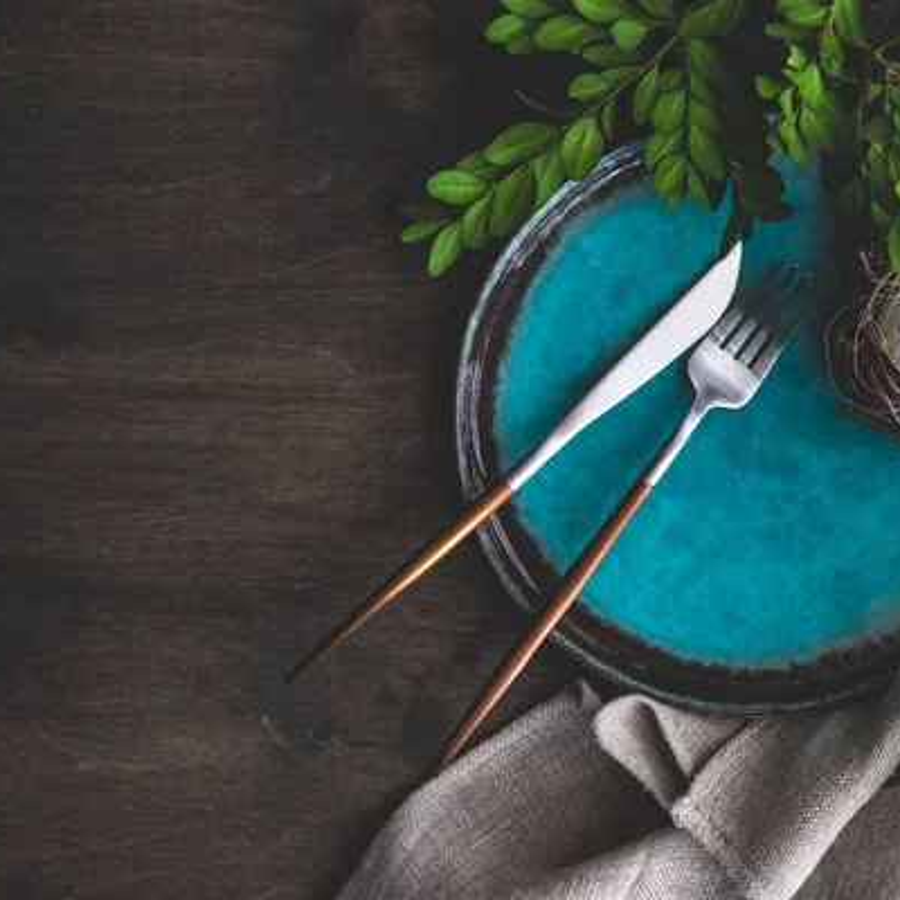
> Depth estimate for the turquoise ceramic plate, please. [mm] Number only.
737
> Depth estimate for the fork, please. [mm] Number only.
721
> Depth estimate for the spot at <750, 397>, please. [mm] Number only.
724
> Depth estimate for the spot at <806, 106>, please. [mm] Number only.
663
> Depth estimate for the spot at <833, 466>, please. [mm] Number only.
735
> Depth estimate for the spot at <43, 770>, please. [mm] Number only.
759
> Q: distance between the turquoise ceramic plate located at <743, 496> and the fork located at <714, 388>? [mm] Number only.
45
> Judging from the image, how far is the spot at <43, 770> from the spot at <833, 466>? [mm] Number only.
328
